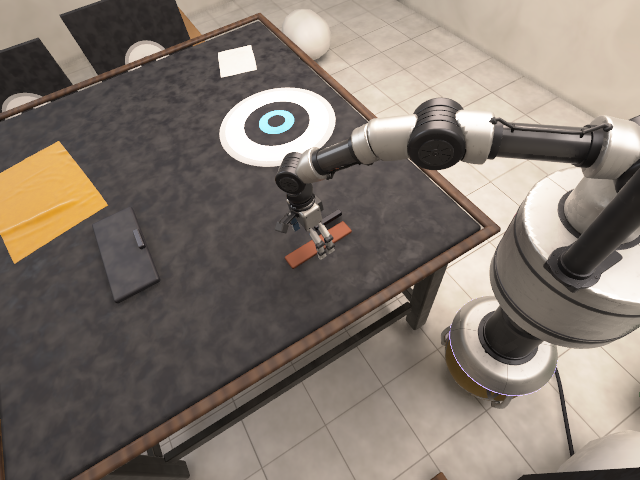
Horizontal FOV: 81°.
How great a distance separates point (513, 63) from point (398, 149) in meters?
2.64

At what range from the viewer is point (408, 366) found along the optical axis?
167.7cm

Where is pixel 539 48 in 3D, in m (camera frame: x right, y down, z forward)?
(1.464, -1.277, 2.495)

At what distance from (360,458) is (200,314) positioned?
94.3 cm

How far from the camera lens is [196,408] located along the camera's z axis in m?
0.91

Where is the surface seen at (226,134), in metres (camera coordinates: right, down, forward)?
(-0.365, -0.411, 1.459)

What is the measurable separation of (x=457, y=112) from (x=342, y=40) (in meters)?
2.93

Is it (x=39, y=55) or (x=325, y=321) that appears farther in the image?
(x=39, y=55)

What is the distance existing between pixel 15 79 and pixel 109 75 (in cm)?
83.7

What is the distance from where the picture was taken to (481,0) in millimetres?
2699

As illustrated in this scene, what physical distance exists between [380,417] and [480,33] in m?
2.81

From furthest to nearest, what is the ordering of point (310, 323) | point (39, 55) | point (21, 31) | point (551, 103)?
1. point (21, 31)
2. point (551, 103)
3. point (39, 55)
4. point (310, 323)

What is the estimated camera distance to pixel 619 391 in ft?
5.06

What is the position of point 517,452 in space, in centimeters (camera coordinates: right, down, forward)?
(77.1, 83.0, 146.1)

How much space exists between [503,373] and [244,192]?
42.12 inches

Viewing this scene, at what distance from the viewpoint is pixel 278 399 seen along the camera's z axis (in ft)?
5.43

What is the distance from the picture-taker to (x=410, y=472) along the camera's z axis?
4.789ft

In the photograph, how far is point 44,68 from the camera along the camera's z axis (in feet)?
7.12

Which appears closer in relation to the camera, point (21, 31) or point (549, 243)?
point (549, 243)

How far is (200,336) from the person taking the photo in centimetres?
102.4

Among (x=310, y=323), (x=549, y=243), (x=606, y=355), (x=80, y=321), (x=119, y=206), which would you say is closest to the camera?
(x=549, y=243)

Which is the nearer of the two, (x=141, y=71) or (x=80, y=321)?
(x=80, y=321)

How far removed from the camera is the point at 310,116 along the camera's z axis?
4.819ft
